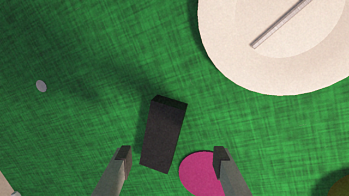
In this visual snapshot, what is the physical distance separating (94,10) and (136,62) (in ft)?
0.27

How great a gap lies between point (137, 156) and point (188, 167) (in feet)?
0.27

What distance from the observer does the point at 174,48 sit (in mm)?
221

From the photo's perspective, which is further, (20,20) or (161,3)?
(20,20)

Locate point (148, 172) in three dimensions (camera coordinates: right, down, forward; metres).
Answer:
(-0.042, 0.121, 0.297)

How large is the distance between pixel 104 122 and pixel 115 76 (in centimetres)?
8.0

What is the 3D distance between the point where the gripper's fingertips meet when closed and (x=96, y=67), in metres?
0.17

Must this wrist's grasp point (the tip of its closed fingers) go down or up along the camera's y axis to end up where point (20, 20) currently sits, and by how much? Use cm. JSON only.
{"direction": "up", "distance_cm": 16.3}

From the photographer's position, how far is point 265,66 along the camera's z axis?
19.5cm

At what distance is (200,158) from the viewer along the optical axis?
0.26m

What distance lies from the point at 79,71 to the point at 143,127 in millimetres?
122

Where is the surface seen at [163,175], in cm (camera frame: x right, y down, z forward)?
(-1.8, 12.3, 29.1)

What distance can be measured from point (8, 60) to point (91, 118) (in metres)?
0.16

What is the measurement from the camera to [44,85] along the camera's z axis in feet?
0.94

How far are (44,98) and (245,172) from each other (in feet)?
1.08

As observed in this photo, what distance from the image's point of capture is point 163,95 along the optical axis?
245 mm

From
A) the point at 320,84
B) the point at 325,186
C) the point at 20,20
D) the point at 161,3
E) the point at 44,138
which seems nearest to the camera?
the point at 320,84

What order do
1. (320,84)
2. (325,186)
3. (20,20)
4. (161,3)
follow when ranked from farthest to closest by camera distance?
(20,20) → (325,186) → (161,3) → (320,84)

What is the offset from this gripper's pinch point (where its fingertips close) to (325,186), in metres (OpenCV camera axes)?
(0.192, 0.059, 0.061)

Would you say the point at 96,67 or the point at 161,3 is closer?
the point at 161,3

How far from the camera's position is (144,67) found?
23.8 cm

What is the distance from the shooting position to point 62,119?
304 millimetres

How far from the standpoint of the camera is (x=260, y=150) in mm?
238

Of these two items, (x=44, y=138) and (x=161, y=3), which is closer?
(x=161, y=3)

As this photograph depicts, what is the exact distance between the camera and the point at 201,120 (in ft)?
0.80

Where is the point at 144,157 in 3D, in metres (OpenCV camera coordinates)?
(-0.043, 0.084, 0.258)

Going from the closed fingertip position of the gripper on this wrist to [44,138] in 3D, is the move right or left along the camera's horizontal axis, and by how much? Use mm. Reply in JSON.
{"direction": "left", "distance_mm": 232}
